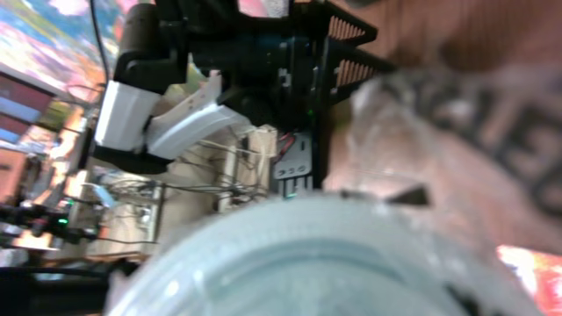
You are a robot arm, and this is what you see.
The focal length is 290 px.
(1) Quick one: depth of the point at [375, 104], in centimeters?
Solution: 39.2 cm
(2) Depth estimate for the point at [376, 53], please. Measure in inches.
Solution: 16.2 in
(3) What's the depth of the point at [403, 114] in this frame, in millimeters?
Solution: 361 mm
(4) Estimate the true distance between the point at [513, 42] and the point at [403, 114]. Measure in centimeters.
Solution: 12.9 cm
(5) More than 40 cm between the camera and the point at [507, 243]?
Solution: no
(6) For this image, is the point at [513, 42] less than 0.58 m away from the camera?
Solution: yes
